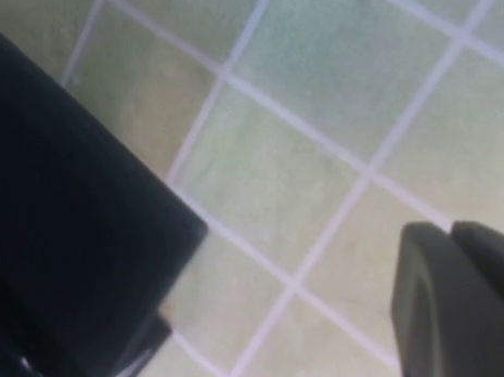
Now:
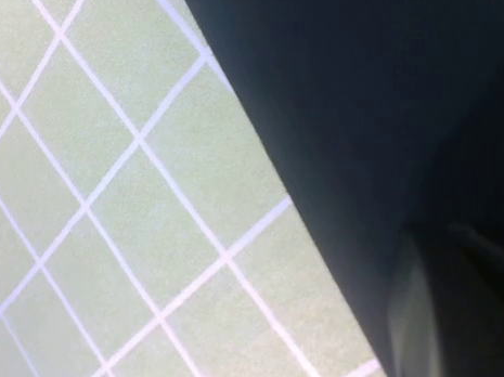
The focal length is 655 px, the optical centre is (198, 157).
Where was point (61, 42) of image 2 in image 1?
out of view
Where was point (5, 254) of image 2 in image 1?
out of view
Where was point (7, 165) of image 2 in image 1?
out of view
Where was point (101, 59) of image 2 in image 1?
out of view
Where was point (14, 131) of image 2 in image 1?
out of view
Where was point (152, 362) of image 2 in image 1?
out of view
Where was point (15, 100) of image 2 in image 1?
out of view
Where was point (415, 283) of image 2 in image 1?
on the gripper
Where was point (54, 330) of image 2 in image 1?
out of view
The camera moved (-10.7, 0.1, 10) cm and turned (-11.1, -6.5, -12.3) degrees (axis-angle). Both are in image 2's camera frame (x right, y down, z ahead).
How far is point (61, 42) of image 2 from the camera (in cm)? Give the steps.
In image 1: out of view, so can't triangulate
Depth by eye: about 22.4 cm
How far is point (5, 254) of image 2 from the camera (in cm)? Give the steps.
In image 1: out of view, so can't triangulate
Depth by eye: about 27.2 cm
